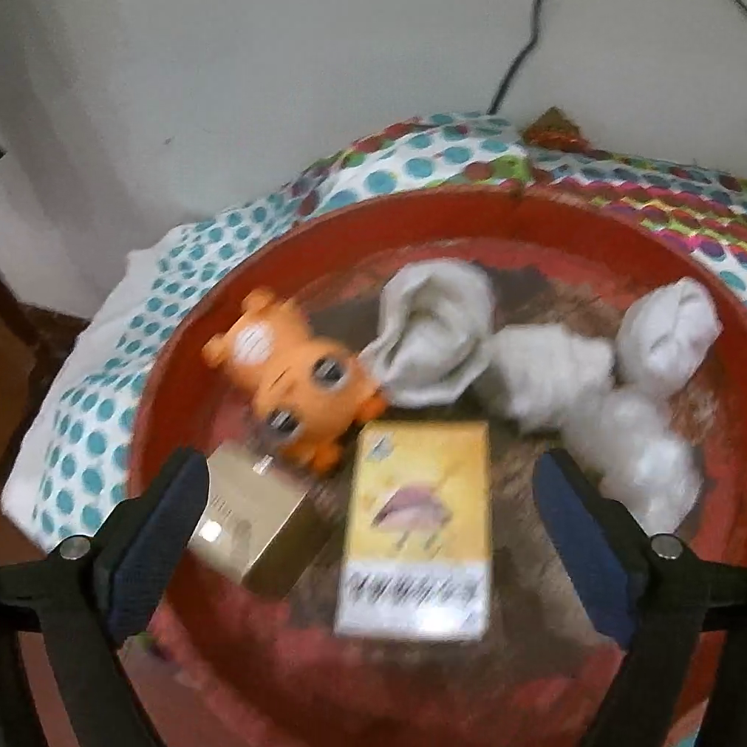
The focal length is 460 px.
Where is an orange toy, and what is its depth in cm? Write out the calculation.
Pixel: (312, 389)
Edges: (257, 418), (328, 339)
Span in the image = √((328 - 257)² + (418 - 339)²) = 106 px
Actual span ≈ 4.7 cm
Distance from the camera = focal length · actual span / span in the image = 460 · 4.7 / 106 = 20.4 cm
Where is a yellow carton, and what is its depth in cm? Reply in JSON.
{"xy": [418, 519], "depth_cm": 15.3}
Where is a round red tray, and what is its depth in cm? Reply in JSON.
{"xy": [365, 712], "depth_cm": 12.6}
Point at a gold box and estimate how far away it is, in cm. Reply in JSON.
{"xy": [258, 532], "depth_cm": 14.2}
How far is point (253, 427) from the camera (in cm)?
22.5
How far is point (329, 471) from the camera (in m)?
0.203
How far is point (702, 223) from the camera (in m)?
0.296
